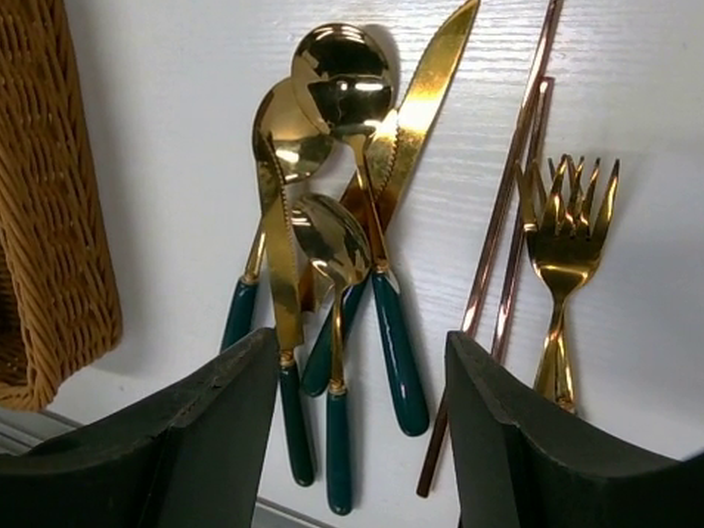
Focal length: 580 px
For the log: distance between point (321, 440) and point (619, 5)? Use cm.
24.4
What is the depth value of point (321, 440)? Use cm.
31.2
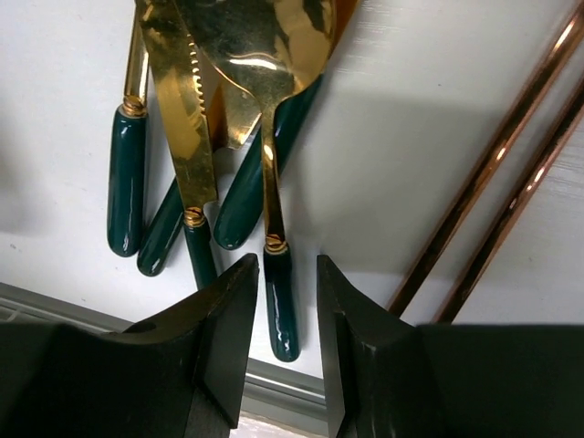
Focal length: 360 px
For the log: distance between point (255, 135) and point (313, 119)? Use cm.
2.1
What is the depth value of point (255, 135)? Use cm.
12.0
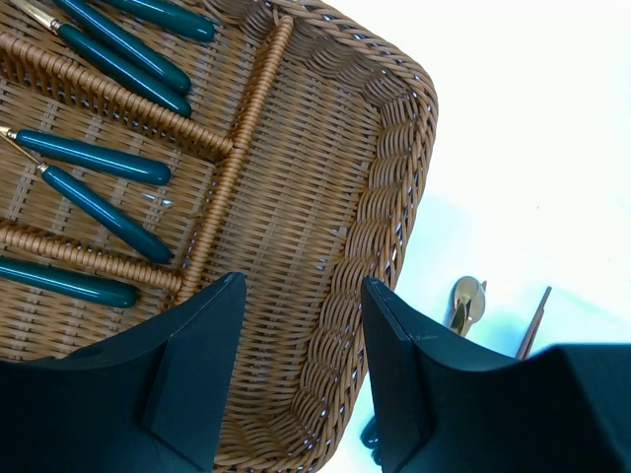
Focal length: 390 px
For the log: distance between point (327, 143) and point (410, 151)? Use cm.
6.5
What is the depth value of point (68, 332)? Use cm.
23.6
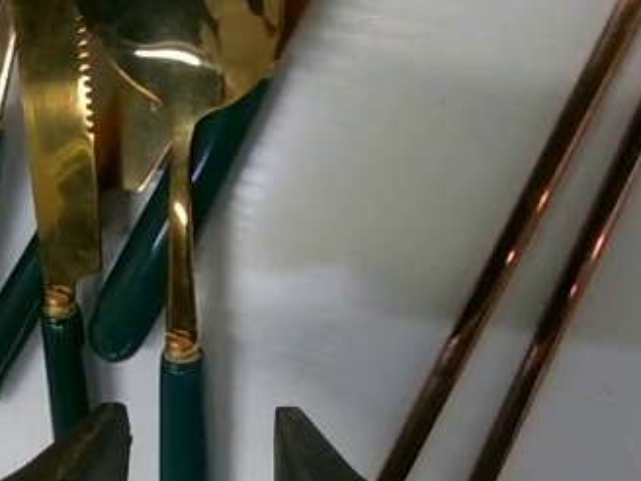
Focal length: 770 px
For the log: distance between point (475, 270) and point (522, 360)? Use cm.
2.2
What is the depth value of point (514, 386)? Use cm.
16.6
